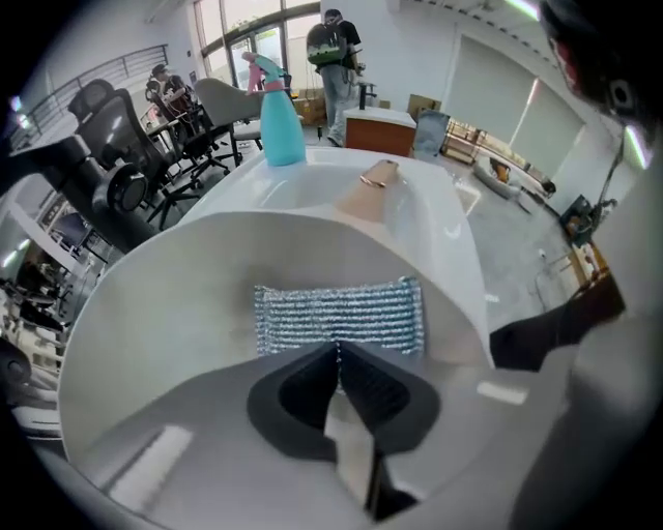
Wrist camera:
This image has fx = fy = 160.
Prompt: Which is further into the scene, point [378, 148] or point [397, 257]?
Response: point [378, 148]

Prompt: The handle at [375, 176] is less than 0.3 metres from camera, true? Yes or no?
Response: yes

Prompt: Depth to point [262, 265], please. Report lengths in m. Digits only.
Response: 0.140

Prompt: Can you tell if point [327, 163] is closer to the camera than point [325, 239]? Yes or no?
Response: no

Prompt: What depth does the camera see point [398, 293] at in m? Digits only.
Response: 0.117

Prompt: I'd like the distance from the camera to point [271, 272]. Report lengths in m. Digits only.
Response: 0.143

Prompt: In three-dimensional space, how far apart are point [327, 163] and the handle at [375, 176] in m? Digits only.
Response: 0.151

